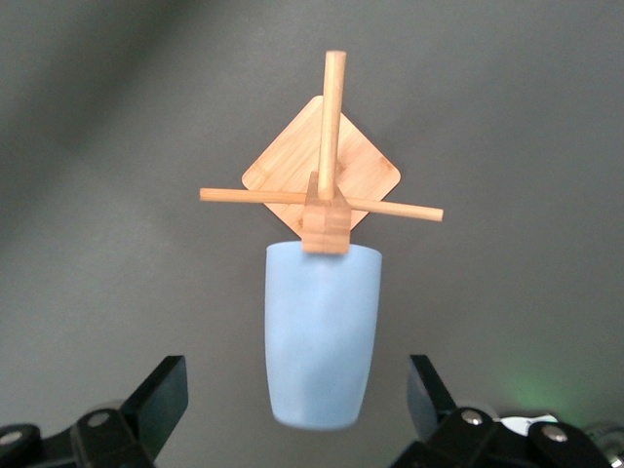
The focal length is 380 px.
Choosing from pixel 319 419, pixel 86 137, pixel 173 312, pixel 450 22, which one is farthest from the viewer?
pixel 173 312

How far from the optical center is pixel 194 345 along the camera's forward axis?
1.906 feet

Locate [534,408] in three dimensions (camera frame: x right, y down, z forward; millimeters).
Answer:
(356, 279, 604)

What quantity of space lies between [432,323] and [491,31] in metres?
0.411

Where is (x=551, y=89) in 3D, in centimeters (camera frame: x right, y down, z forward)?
(31.7, -19.6, 50.1)

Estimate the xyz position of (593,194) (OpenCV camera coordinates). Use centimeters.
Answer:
(39.6, -5.8, 53.1)

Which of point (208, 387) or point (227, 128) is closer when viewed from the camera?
point (227, 128)

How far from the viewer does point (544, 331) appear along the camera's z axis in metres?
0.576

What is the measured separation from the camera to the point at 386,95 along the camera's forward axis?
1.650ft

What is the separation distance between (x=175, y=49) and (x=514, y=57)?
445mm

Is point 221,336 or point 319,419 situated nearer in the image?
point 319,419

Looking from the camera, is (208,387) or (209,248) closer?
(209,248)

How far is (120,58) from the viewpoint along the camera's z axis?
0.492 m

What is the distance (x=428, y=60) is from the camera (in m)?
0.493

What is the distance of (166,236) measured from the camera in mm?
544

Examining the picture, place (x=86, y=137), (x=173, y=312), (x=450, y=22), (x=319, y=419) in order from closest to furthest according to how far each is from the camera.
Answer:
(x=319, y=419) → (x=450, y=22) → (x=86, y=137) → (x=173, y=312)

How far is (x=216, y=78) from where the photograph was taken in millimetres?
498

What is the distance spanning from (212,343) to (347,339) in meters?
0.418

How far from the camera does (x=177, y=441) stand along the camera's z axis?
0.618 metres

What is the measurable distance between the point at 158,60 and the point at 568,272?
0.653 meters

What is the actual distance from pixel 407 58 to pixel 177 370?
0.483 metres

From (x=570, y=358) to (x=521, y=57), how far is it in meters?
0.456

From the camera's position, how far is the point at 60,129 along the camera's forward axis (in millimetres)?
512
